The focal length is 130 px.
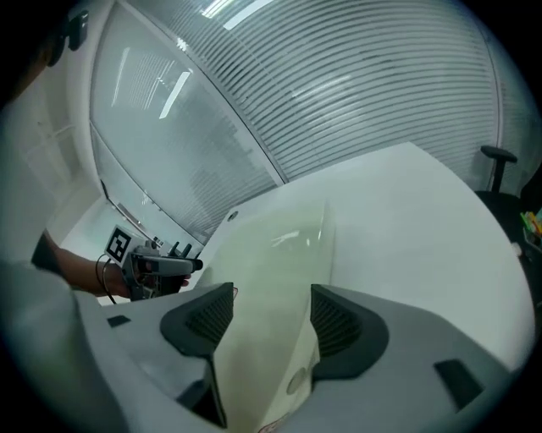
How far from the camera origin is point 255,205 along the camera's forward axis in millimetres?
506

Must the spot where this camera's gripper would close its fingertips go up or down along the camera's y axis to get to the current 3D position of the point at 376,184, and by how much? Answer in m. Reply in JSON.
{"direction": "up", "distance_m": 0.122}

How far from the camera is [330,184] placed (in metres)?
0.321

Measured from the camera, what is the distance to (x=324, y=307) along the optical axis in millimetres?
80

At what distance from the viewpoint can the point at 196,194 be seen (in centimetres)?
70.4

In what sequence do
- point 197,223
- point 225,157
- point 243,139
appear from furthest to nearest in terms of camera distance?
point 197,223
point 225,157
point 243,139

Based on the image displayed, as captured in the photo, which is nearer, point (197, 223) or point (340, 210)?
point (340, 210)

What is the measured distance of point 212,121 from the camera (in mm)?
404

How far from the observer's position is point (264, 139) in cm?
43.5

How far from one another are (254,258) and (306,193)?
0.752ft

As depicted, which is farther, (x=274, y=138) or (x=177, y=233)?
(x=177, y=233)

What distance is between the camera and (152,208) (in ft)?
3.108

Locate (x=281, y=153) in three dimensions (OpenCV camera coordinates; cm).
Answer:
(3.9, -24.1, 45.7)

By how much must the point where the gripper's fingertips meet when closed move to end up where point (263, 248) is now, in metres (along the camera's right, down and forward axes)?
(-0.011, 0.022, 0.193)

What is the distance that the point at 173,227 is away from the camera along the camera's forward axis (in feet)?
3.531

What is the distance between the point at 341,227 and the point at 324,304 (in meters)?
0.171

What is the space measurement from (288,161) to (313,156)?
98 millimetres

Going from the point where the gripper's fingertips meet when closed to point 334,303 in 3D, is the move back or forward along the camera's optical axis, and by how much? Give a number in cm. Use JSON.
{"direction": "back", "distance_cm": 3.7}

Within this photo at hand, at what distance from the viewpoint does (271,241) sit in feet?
0.986

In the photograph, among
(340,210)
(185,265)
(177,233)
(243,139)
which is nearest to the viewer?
(185,265)

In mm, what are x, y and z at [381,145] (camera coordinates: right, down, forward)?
(375, -242, 322)

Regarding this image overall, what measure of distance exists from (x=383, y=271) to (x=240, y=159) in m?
0.566

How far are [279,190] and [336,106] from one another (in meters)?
0.348

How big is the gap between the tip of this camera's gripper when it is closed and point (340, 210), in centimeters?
21.7

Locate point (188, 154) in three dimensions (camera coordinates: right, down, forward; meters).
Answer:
(-0.401, -0.303, 0.521)

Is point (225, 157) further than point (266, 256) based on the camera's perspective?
Yes

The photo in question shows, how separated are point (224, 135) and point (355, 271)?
0.577 metres
